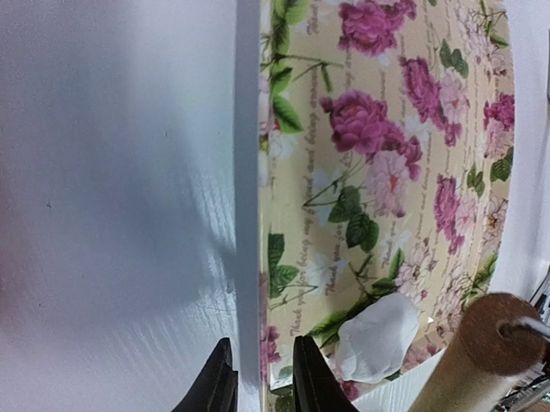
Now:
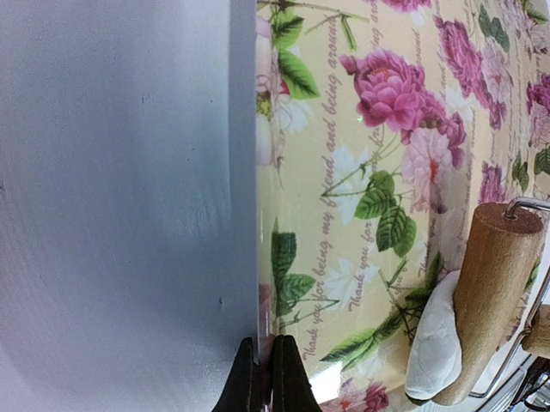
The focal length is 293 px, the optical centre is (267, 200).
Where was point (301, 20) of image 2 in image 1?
[290, 69]
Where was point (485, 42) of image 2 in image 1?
[444, 73]
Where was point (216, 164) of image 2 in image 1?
[225, 184]
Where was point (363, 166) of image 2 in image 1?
[335, 182]
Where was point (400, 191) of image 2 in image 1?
[365, 201]
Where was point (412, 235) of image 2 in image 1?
[376, 235]
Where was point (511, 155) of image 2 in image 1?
[466, 167]
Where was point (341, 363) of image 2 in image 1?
[321, 339]
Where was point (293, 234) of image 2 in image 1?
[282, 235]
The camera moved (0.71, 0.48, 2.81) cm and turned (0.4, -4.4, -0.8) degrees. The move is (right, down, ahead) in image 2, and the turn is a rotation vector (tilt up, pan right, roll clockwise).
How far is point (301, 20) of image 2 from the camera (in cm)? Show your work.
Match in image 1: (290, 69)
Lens distortion: too large to triangulate
Estimated depth: about 7.6 cm
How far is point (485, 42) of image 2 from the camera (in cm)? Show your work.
Match in image 1: (444, 73)
Lens distortion: too large to triangulate
Estimated depth: about 10.1 cm
